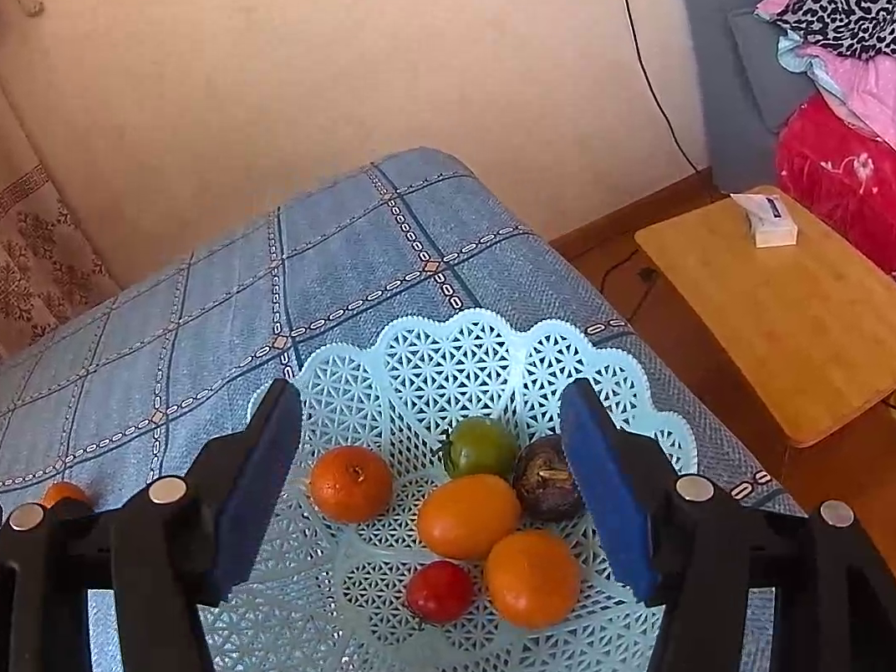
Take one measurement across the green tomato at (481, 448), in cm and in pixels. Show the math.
Actual size: about 3.5 cm
Endpoints: (442, 446), (520, 450)
Size in the image = sqrt((520 - 442)^2 + (450 - 446)^2) = 78 px
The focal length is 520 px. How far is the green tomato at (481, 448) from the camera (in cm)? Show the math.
Depth = focal length * actual size / size in the image = 520 * 3.5 / 78 = 23.3 cm
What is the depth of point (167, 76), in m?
1.005
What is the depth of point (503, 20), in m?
1.125
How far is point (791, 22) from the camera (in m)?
0.902
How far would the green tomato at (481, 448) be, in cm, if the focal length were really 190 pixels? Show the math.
Depth = focal length * actual size / size in the image = 190 * 3.5 / 78 = 8.5 cm
